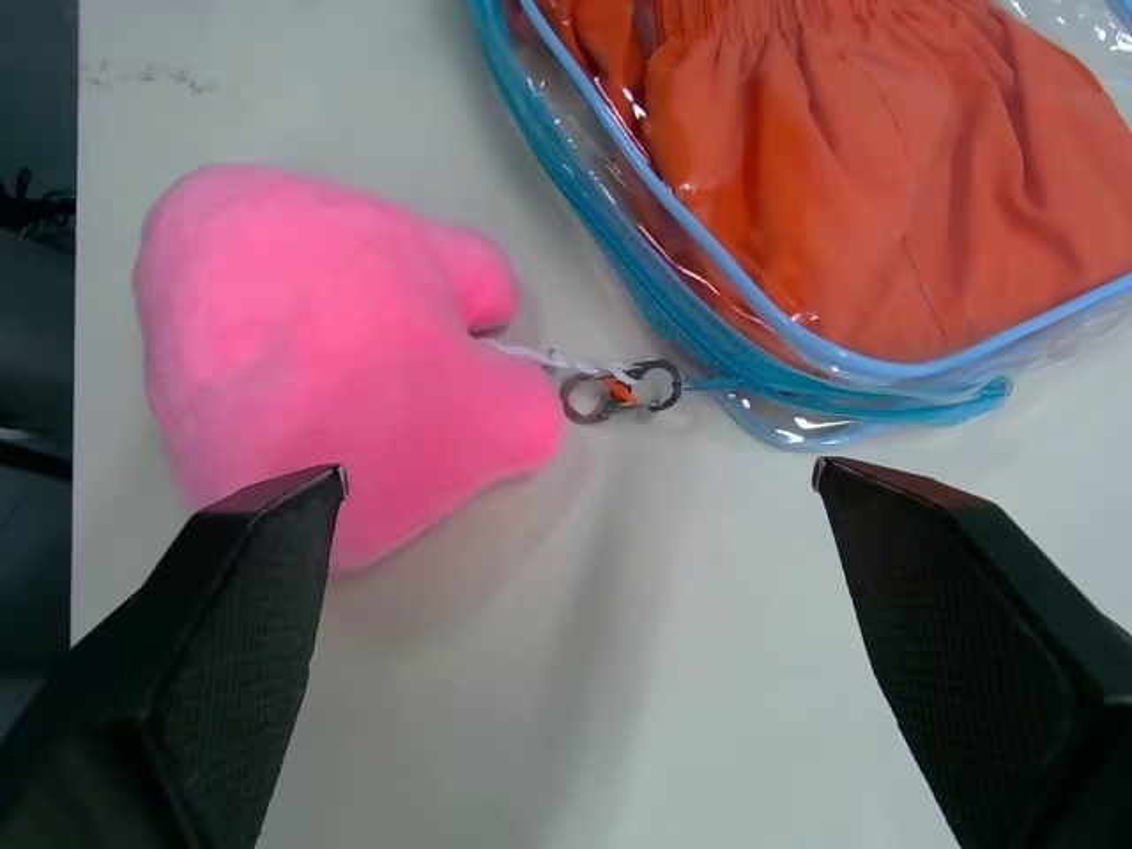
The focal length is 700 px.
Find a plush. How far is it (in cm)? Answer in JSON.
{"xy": [312, 313], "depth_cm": 14.0}
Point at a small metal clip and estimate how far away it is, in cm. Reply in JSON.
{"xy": [619, 398], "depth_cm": 19.6}
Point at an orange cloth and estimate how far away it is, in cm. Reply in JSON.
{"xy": [910, 167], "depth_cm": 21.2}
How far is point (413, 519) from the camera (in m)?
0.154
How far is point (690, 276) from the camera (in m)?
0.187
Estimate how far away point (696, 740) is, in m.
0.176
